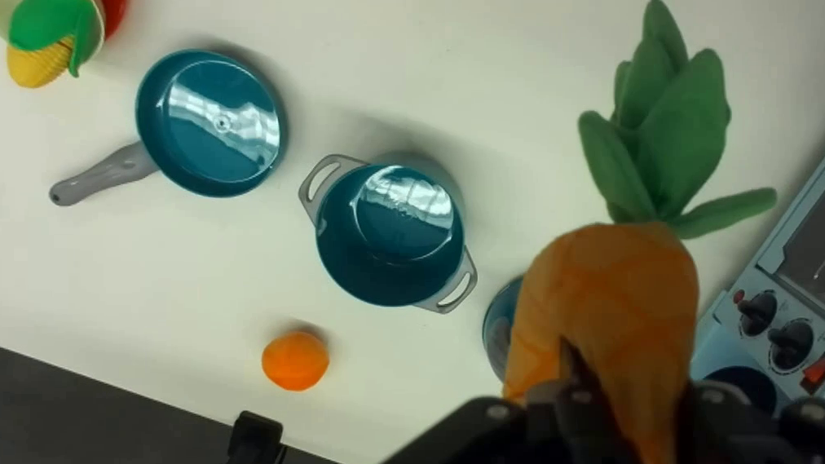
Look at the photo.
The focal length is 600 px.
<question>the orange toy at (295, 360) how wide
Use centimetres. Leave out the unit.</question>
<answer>6</answer>
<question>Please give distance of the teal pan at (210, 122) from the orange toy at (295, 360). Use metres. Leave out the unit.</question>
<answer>0.21</answer>
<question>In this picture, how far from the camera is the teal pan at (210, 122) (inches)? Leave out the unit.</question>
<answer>19</answer>
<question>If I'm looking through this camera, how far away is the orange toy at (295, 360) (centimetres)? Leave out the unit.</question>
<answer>54</answer>
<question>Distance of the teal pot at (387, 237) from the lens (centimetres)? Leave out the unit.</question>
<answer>53</answer>
